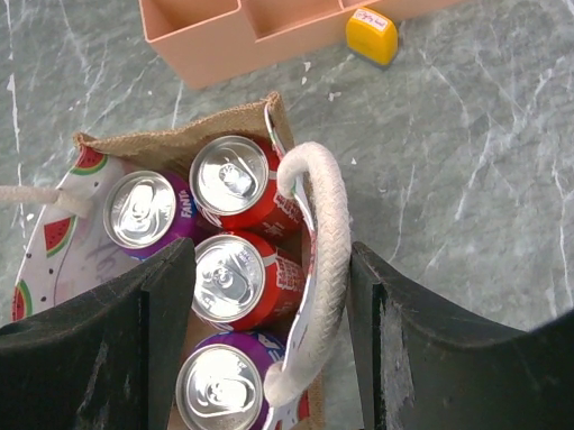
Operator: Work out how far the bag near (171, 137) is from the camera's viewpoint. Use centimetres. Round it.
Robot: 27 centimetres from the camera.
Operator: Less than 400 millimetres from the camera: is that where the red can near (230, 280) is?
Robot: yes
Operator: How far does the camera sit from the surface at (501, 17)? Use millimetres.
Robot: About 386 millimetres.
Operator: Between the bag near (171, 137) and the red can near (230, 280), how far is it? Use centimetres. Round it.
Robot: They're about 9 centimetres apart.
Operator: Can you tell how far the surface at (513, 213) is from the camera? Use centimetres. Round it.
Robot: The camera is 35 centimetres from the surface at (513, 213).
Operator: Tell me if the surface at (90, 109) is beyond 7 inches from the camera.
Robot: yes
